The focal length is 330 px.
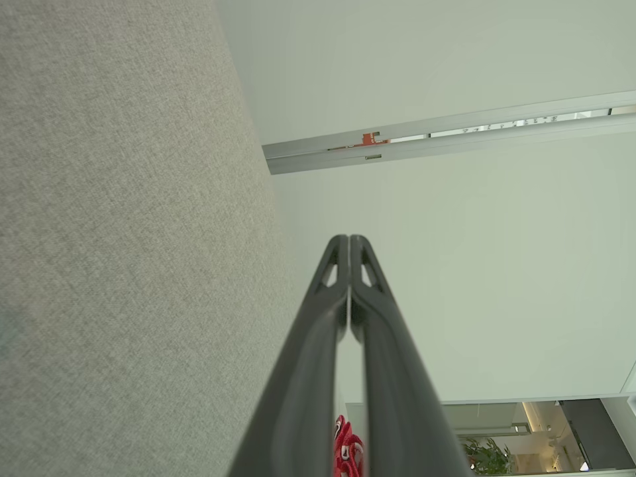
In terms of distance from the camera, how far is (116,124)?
0.605ft

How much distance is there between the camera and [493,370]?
102.5 cm

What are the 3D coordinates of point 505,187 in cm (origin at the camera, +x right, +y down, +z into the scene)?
(41.7, -11.4, 69.0)

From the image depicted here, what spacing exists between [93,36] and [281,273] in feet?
0.95

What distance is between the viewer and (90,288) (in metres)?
0.16

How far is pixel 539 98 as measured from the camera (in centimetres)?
58.4

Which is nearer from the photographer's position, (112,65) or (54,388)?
(54,388)

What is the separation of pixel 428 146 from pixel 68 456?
68.9cm

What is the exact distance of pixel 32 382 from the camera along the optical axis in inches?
5.39

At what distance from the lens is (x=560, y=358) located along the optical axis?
37.52 inches

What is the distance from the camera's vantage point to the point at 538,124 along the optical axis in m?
0.61

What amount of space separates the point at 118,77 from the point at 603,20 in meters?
0.75

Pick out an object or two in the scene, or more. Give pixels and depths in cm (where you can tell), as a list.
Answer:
- plant (488, 458)
- garment (347, 446): 52.8 cm

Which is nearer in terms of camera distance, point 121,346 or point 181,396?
point 121,346

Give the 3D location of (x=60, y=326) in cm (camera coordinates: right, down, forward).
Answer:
(-11.5, 3.9, 14.9)

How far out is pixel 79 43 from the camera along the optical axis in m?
0.17

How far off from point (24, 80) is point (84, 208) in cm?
6.0

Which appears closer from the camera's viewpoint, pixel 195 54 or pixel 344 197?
pixel 195 54
